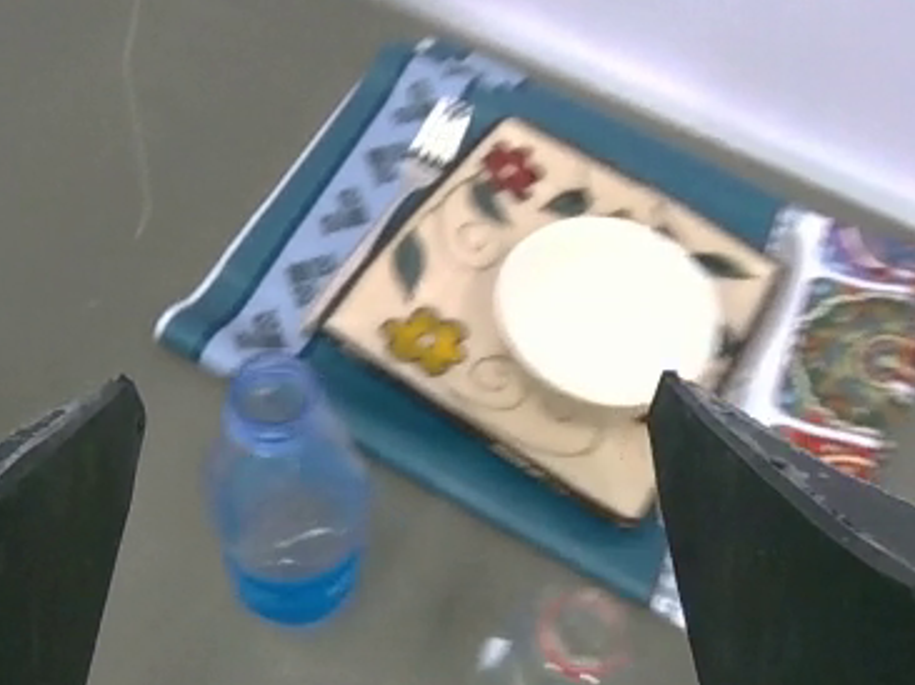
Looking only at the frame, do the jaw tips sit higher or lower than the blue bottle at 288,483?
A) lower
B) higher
B)
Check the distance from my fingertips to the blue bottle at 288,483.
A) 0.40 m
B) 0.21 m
B)
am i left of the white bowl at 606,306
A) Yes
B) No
A)
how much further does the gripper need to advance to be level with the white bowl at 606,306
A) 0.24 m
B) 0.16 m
A)
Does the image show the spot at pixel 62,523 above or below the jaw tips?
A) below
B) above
A)
